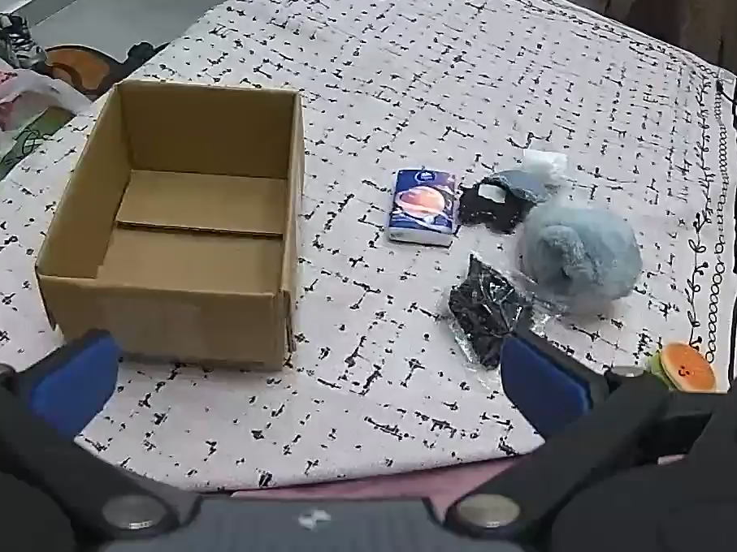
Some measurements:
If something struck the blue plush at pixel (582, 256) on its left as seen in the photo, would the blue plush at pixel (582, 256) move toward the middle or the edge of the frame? The edge.
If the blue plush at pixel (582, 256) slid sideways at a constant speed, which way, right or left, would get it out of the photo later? Left.
